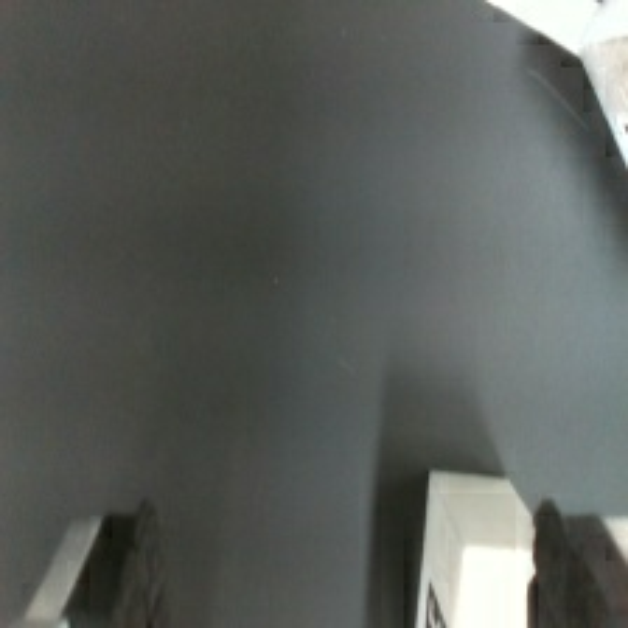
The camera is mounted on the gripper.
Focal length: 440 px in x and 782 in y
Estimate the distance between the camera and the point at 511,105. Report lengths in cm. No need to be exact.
15 cm
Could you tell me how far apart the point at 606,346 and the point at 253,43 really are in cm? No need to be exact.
14 cm
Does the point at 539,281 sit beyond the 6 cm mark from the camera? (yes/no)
yes
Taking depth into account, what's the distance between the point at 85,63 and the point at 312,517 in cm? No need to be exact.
11 cm
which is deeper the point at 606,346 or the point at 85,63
the point at 606,346
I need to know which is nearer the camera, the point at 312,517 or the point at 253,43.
the point at 253,43
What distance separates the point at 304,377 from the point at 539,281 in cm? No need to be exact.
9 cm
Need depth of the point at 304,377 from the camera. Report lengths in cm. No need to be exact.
15 cm
